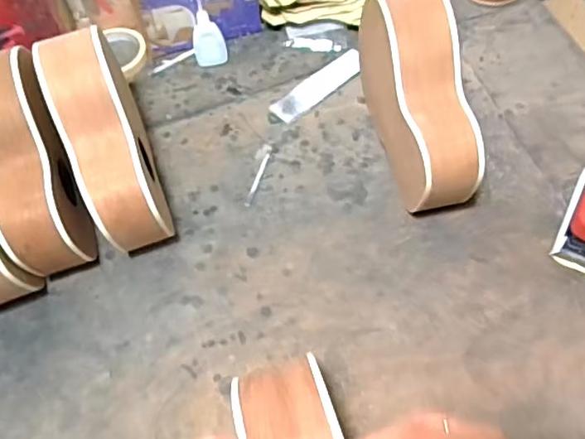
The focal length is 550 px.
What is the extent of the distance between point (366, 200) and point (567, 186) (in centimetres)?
23.3

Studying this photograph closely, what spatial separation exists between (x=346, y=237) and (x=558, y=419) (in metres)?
0.28

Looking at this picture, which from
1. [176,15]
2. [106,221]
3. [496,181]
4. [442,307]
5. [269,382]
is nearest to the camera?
[269,382]

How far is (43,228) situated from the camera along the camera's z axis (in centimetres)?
53.6

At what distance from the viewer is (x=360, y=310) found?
1.979ft

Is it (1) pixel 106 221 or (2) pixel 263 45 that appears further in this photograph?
(2) pixel 263 45

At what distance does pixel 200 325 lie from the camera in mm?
602

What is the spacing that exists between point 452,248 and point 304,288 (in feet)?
0.57

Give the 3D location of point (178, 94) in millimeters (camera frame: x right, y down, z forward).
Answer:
(-156, -172, 757)

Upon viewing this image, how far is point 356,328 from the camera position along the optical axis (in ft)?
1.96

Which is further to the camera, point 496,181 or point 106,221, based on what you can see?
point 496,181

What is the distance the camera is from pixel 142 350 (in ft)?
1.94

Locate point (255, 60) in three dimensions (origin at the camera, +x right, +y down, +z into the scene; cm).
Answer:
(-5.2, -22.4, 77.6)

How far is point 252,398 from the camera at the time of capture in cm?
40.4

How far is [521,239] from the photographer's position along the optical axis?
24.50 inches

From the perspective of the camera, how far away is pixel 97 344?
59.6 cm

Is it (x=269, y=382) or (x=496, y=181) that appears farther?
(x=496, y=181)

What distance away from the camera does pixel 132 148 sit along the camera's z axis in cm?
55.5

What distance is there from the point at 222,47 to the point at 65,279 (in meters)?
0.37

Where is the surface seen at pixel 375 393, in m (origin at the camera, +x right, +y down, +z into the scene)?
(0.085, 0.176, 0.562)

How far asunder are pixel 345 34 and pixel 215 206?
1.046 feet

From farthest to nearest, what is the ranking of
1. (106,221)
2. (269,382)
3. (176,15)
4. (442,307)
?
(176,15), (442,307), (106,221), (269,382)

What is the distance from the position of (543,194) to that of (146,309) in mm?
476
